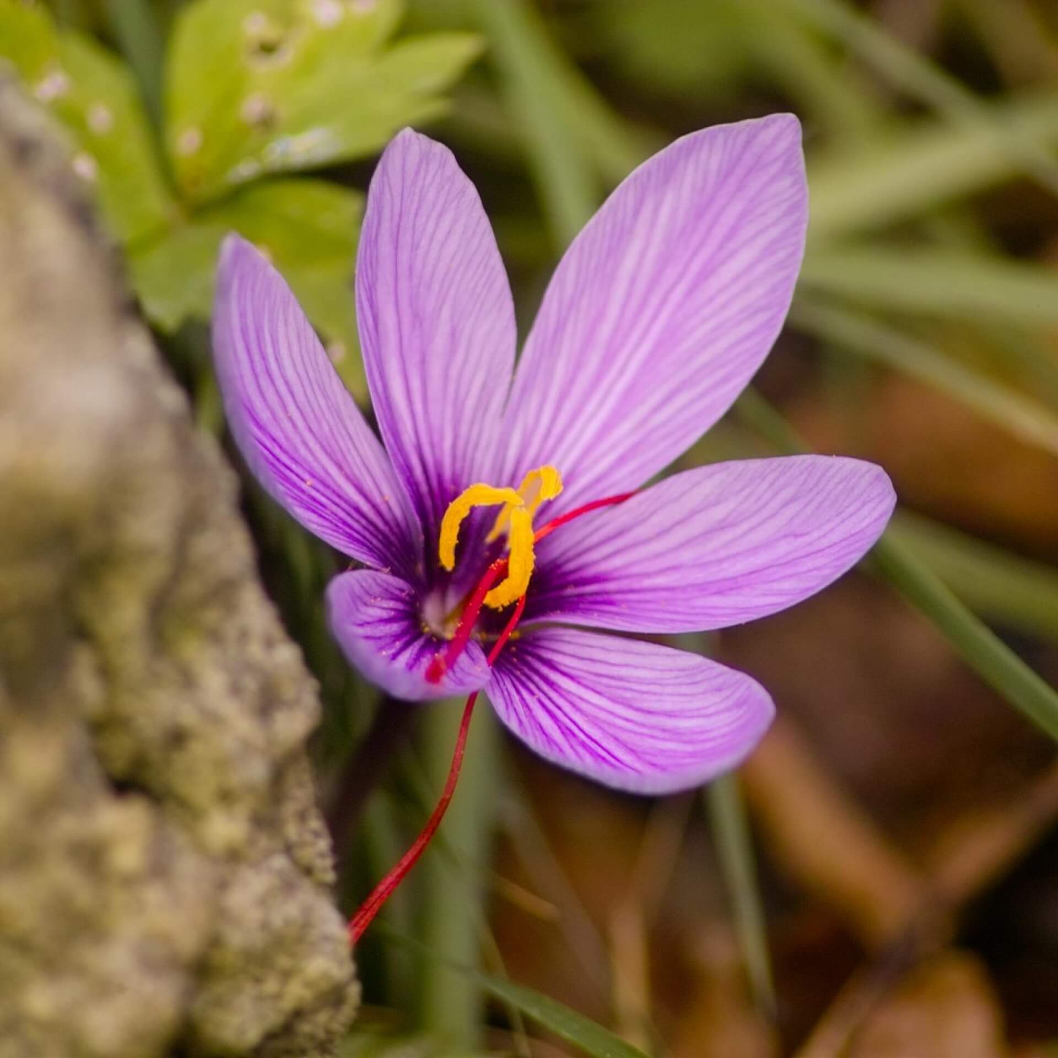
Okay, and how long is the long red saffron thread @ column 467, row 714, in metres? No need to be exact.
about 0.04 metres
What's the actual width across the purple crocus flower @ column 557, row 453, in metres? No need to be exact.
about 0.06 metres
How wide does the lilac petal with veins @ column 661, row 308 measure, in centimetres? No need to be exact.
about 2 centimetres
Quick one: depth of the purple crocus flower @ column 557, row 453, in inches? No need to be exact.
about 8 inches
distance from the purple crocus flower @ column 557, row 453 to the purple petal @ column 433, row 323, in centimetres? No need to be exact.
about 2 centimetres
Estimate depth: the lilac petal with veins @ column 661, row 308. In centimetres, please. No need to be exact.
about 19 centimetres
